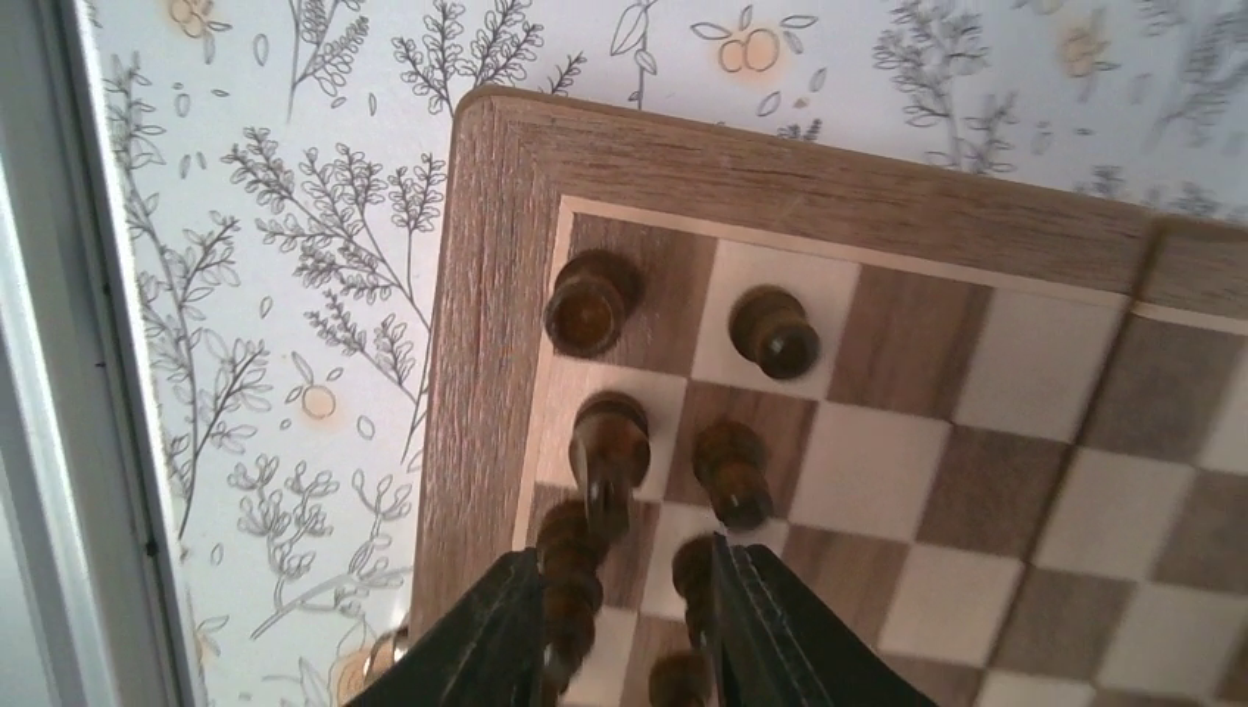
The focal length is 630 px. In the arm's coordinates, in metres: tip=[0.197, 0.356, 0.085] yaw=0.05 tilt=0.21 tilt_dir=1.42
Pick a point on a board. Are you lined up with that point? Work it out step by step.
Board: at (486, 295)
Spot straight below the gripper: (635, 504)
Error right in the picture ~ -0.030 m
Error up in the picture ~ 0.038 m
Picture right, in the arm's axes = (cos(yaw), sin(yaw)) = (cos(0.05), sin(0.05)) = (0.999, 0.050)
Picture up, in the arm's axes = (-sin(yaw), cos(yaw)) = (-0.050, 0.999)
Move = error right * picture right + error up * picture up = -0.030 * (0.999, 0.050) + 0.038 * (-0.050, 0.999) = (-0.032, 0.036) m
New position = tip + move = (0.197, 0.356) + (-0.032, 0.036) = (0.165, 0.392) m
Distance to move = sqrt((-0.032)**2 + 0.036**2) = 0.048 m
Lined up (within 0.02 m)? 0.048 >= 0.02, so no
